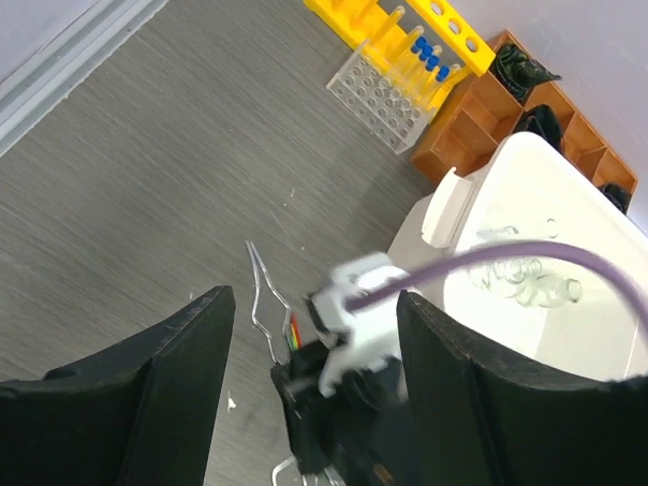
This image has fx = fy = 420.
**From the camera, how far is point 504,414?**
About 6.5 centimetres

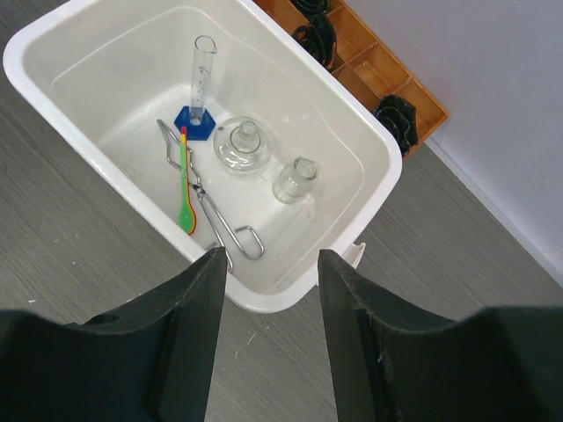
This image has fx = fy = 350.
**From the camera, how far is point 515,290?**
About 56.5 centimetres

